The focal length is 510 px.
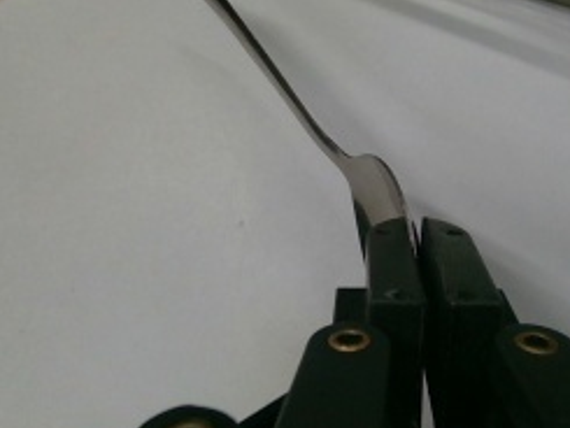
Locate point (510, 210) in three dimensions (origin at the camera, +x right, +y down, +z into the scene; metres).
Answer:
(0.069, -0.001, 0.146)

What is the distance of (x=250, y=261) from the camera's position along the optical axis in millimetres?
165

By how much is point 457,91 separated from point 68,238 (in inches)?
5.84

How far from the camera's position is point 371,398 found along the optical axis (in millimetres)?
58

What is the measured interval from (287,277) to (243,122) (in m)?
0.069

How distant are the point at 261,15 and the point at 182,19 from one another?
3.8 cm

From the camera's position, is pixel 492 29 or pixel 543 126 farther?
pixel 492 29

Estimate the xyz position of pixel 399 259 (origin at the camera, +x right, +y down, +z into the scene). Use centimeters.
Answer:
(2.1, 0.8, 8.9)

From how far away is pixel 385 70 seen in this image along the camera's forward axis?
18.9 cm

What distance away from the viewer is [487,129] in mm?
163

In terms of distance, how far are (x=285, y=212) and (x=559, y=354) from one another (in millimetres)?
115

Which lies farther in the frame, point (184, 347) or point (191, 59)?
point (191, 59)

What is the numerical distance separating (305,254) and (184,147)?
0.228 ft

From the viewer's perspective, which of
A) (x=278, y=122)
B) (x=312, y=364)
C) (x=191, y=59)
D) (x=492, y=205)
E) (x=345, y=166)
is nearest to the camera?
(x=312, y=364)

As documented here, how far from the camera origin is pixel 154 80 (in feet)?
0.733

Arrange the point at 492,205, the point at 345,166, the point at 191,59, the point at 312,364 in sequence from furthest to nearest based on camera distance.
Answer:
the point at 191,59, the point at 345,166, the point at 492,205, the point at 312,364

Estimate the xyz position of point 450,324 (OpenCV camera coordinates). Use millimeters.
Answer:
(25, 17, 73)

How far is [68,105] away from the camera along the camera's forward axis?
0.756 feet

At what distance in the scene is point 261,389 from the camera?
0.143 m

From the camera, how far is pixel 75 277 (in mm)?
182

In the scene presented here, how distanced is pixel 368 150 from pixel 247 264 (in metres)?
0.056

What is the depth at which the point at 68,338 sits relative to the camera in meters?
0.171
